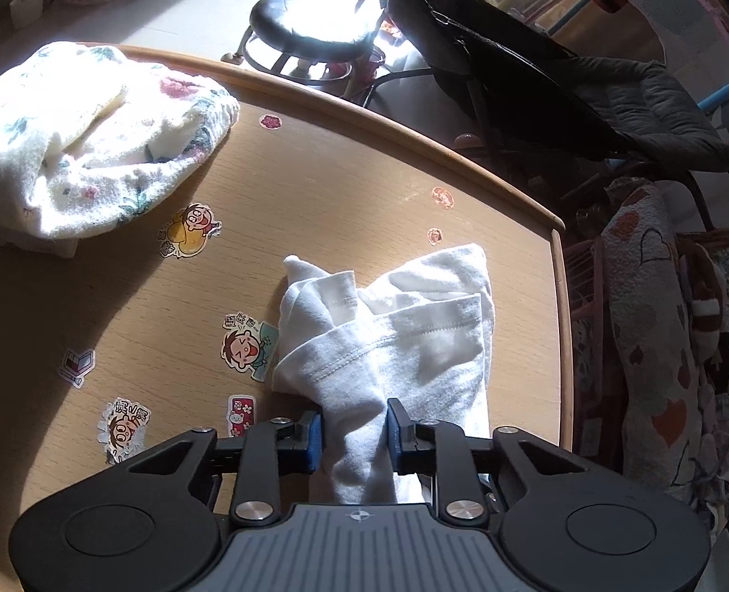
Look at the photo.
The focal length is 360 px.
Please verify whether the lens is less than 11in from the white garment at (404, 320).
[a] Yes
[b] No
a

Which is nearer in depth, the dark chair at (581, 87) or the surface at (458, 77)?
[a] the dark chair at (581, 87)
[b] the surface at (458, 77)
b

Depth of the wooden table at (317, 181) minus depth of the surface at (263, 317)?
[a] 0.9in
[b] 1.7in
b

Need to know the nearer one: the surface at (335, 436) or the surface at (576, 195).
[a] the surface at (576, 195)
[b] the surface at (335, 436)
b

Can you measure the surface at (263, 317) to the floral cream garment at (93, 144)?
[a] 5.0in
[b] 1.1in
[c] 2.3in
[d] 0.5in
a

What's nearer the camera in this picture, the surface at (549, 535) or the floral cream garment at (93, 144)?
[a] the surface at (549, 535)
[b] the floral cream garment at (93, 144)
a

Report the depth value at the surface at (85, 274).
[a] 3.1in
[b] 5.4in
b

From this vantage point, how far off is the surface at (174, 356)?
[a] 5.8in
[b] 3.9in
a

